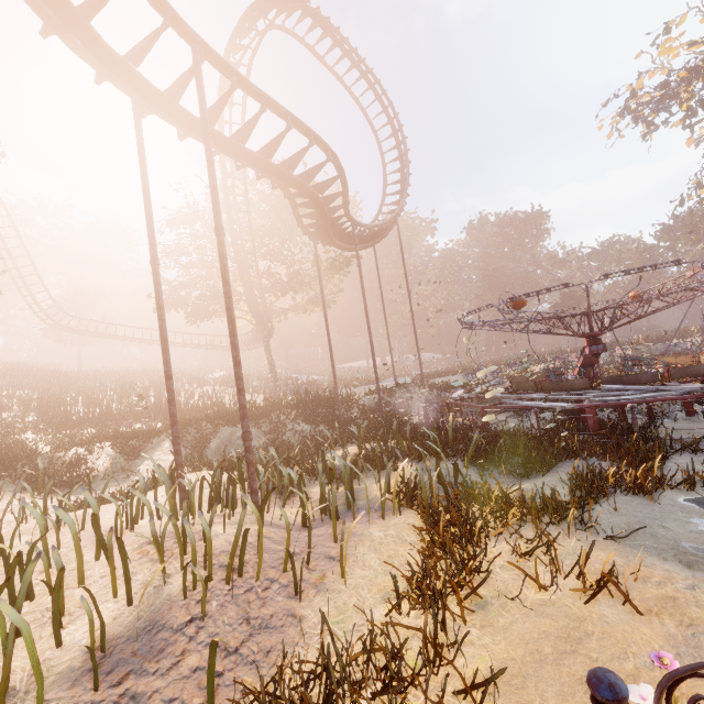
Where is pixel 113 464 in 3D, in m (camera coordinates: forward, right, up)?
(12.37, -8.37, -3.96)

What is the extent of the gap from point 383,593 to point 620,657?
2.36m

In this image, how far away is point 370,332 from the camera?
16.7 m

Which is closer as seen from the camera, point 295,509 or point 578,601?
point 578,601

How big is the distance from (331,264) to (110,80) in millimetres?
22272

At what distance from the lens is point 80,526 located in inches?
247

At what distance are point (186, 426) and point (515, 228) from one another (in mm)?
66136

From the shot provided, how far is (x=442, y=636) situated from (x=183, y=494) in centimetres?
550

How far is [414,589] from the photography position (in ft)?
13.7

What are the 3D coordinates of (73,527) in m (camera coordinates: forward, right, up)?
(4.59, -3.64, -2.29)

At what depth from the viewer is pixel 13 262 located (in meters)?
33.3

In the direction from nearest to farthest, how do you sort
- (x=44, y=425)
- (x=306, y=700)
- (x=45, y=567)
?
(x=306, y=700) → (x=45, y=567) → (x=44, y=425)

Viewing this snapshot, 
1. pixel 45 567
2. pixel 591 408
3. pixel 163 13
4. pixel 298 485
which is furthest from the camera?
pixel 591 408

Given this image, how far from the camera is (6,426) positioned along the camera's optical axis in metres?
16.2

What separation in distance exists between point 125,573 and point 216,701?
5.97 feet

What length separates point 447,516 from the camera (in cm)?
611

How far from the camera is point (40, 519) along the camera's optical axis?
502 cm

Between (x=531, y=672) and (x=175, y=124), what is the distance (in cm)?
1199

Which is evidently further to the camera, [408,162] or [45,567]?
[408,162]

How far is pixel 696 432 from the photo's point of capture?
941cm

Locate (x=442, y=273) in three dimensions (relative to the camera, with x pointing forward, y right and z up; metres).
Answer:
(78.00, 20.11, 17.43)

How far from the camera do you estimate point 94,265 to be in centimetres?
7131

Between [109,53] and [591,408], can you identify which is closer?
[109,53]
